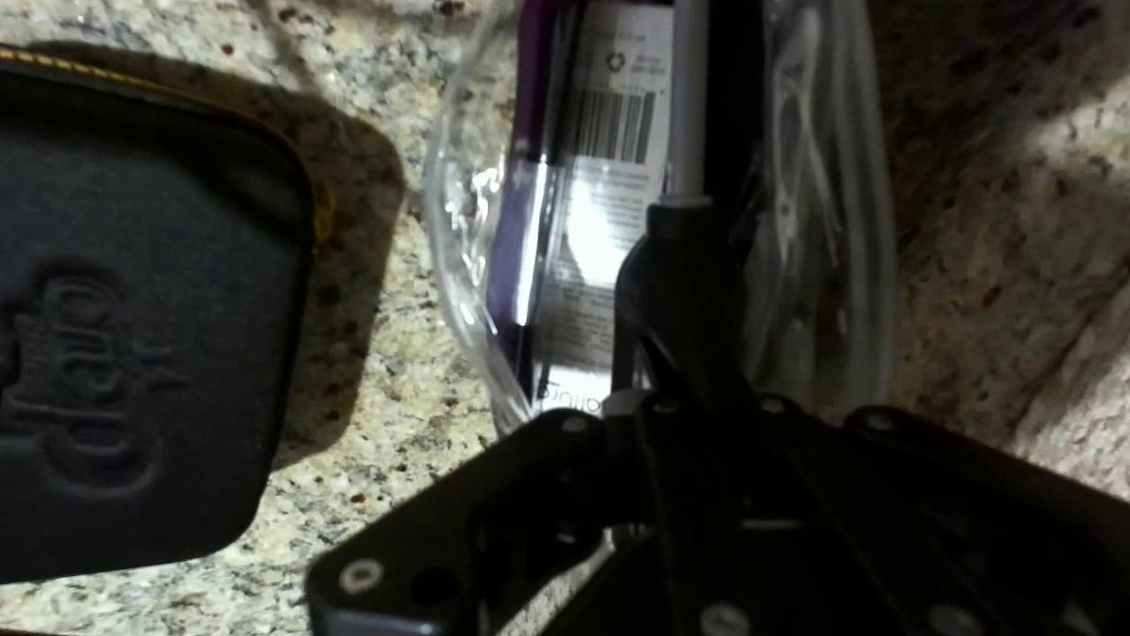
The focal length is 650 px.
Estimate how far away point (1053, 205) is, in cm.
18.6
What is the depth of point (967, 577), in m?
0.07
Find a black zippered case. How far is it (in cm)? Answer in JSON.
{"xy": [151, 336], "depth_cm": 16.3}
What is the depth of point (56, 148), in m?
0.14
